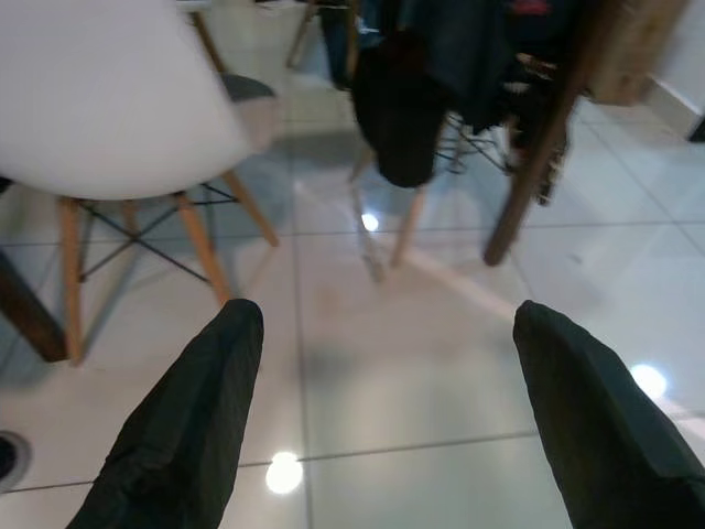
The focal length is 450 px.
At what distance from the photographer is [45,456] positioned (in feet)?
2.48

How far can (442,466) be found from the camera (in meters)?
0.78

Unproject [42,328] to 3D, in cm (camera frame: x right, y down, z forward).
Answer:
(-56.8, 11.6, 80.9)

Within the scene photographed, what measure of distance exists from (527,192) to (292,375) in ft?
1.97

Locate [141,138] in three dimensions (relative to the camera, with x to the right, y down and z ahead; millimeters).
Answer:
(-234, -138, 487)

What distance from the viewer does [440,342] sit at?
36.82 inches

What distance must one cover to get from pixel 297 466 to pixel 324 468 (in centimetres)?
4.5

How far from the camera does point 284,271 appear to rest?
103.3 cm

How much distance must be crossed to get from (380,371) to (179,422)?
2.776ft

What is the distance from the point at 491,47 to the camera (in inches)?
22.22

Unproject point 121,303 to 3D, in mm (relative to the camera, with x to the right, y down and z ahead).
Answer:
(-492, 81, 941)

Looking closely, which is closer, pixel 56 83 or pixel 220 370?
pixel 220 370

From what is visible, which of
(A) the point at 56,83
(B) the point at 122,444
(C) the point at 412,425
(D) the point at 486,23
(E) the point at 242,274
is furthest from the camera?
(E) the point at 242,274

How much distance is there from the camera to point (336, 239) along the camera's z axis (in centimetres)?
111.5

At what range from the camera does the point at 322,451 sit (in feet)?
2.58

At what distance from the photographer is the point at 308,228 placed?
1.14m

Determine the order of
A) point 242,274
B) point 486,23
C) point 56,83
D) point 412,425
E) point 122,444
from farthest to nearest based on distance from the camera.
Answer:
point 242,274, point 412,425, point 486,23, point 56,83, point 122,444

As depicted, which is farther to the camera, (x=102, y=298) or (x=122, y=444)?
(x=102, y=298)

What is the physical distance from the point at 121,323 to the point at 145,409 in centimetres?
96.4

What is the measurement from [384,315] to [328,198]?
402 mm

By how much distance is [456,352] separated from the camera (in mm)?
921

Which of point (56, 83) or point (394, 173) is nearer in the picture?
point (56, 83)

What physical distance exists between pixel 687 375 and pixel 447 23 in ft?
2.84
